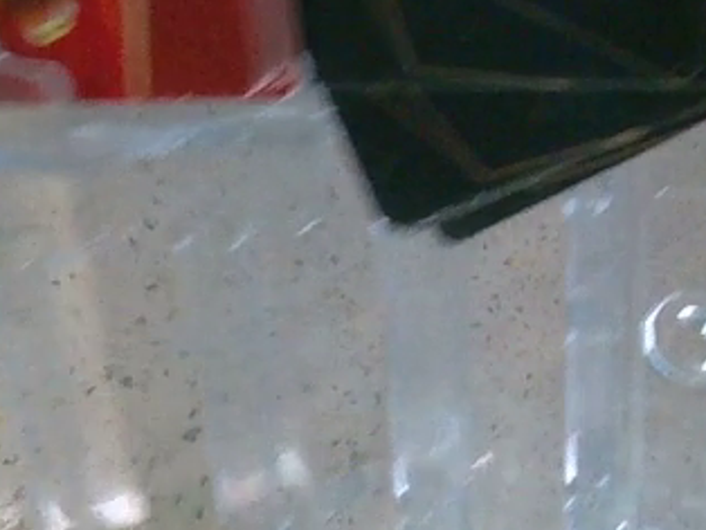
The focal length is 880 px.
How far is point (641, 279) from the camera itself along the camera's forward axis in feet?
1.076

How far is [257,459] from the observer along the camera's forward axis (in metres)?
0.201

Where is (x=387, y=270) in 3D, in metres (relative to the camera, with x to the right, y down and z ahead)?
(0.009, 0.001, 0.222)

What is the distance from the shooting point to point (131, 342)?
0.563ft

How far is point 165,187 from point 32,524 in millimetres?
68

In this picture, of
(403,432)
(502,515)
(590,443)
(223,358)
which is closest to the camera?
(223,358)

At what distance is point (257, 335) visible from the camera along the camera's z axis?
194mm

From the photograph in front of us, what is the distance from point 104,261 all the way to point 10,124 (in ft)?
0.099

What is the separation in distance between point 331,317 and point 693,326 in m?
0.223

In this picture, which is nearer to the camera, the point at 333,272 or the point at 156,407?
the point at 156,407

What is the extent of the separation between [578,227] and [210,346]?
148mm

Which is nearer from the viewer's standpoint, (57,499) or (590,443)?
(57,499)

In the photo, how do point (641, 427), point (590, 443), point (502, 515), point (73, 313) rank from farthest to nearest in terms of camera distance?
point (641, 427), point (590, 443), point (502, 515), point (73, 313)

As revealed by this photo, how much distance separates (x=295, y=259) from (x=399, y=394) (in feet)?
0.183

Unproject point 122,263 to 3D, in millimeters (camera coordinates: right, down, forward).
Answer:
(-44, 0, 168)

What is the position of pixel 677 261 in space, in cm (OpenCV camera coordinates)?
(13.1, -0.1, 34.9)

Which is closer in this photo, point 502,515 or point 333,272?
point 333,272

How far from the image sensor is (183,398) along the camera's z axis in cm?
18.3

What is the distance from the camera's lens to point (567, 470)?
1.016 feet

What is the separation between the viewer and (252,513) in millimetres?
202

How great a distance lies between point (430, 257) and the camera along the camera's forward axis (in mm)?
233

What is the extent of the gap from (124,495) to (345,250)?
7.4 centimetres

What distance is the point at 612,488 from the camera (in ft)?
1.118
